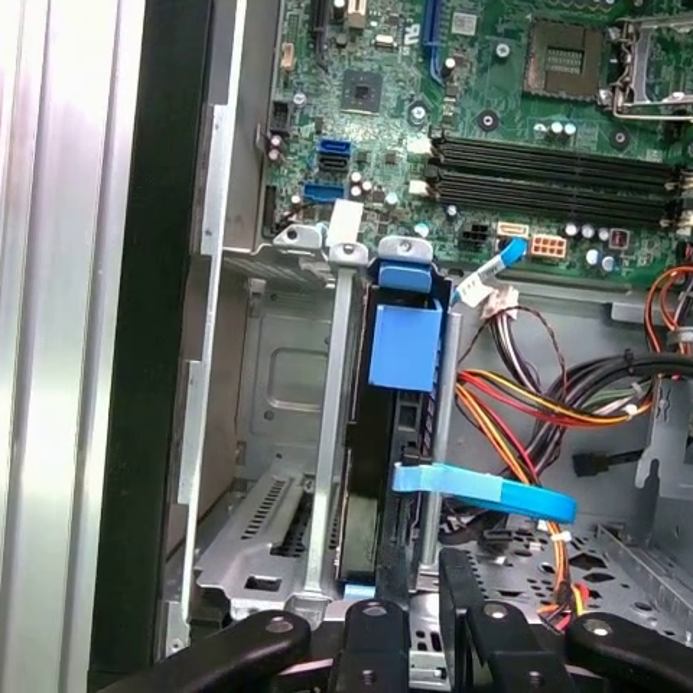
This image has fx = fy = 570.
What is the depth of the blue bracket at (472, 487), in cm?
18.8
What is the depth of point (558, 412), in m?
0.27
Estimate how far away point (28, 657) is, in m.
0.35
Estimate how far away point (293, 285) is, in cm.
33.2
